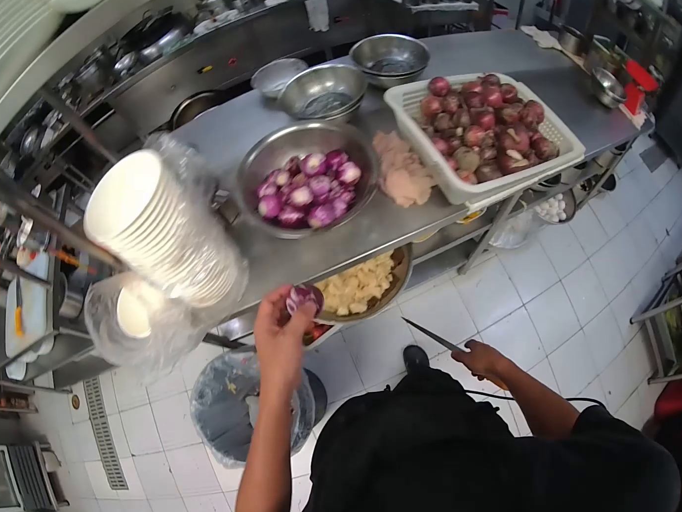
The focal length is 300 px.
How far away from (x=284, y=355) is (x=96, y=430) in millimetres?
1933

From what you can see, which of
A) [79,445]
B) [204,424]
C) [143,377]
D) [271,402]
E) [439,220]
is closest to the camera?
[271,402]

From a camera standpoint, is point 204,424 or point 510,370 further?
point 204,424

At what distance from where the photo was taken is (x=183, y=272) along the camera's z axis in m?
0.398

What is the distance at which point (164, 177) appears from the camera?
31.7 cm

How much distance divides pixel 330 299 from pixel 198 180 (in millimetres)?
544

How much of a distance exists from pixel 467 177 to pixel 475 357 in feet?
1.111

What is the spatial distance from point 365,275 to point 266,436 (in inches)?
23.46

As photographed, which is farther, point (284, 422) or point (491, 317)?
point (491, 317)

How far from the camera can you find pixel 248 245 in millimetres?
633

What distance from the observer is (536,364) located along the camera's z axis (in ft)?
4.012

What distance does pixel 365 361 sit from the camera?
1.319 m

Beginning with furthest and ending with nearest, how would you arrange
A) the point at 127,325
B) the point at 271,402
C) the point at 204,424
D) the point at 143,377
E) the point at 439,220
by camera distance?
the point at 204,424 → the point at 439,220 → the point at 127,325 → the point at 143,377 → the point at 271,402

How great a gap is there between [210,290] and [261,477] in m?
0.310

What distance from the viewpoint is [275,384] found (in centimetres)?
33.2

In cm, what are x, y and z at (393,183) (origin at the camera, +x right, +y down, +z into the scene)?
(11.2, -15.4, 62.4)

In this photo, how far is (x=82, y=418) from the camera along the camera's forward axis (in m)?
1.210

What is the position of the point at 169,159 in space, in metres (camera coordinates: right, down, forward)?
(-0.225, -0.133, 0.343)

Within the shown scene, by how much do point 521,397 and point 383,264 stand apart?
0.550 metres

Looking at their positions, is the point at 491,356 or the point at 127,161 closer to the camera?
the point at 127,161

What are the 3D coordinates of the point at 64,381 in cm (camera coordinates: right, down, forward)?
(-189.3, 84.8, 129.1)

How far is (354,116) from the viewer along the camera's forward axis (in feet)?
2.410

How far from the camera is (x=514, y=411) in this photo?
0.395m
